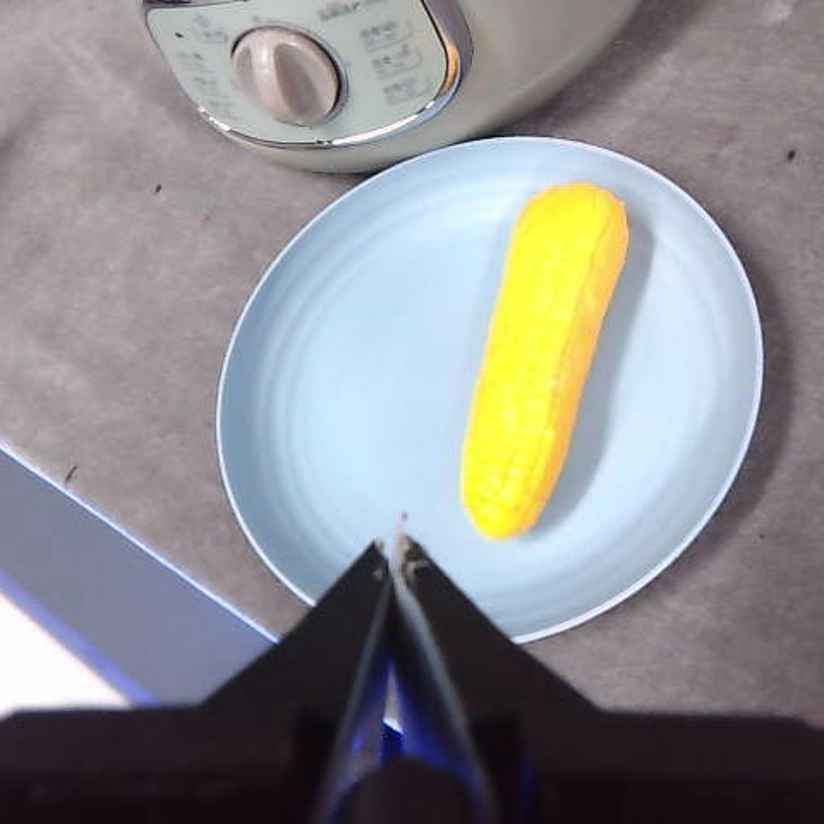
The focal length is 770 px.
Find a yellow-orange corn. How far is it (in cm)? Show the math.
Location: (548, 359)
Endpoints: (498, 539), (584, 183)
Size in the image = sqrt((584 - 498)^2 + (539 - 183)^2) = 366 px
Actual size: about 12.9 cm
Depth = focal length * actual size / size in the image = 770 * 12.9 / 366 = 27.1 cm
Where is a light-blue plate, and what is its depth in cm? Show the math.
Location: (332, 380)
Endpoints: (233, 334), (753, 430)
Size in the image = sqrt((753 - 233)^2 + (430 - 334)^2) = 529 px
Actual size: about 20.0 cm
Depth = focal length * actual size / size in the image = 770 * 20.0 / 529 = 29.1 cm
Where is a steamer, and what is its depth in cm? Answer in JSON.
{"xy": [349, 59], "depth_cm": 27.5}
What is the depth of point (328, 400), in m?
0.319
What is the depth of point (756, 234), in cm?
28.8
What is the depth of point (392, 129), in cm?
30.3
